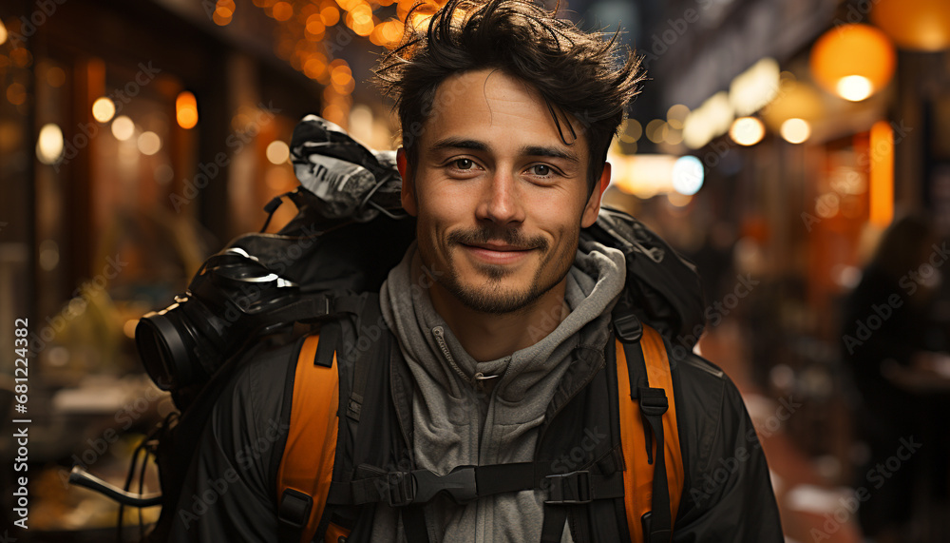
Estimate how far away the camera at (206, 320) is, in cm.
155.5
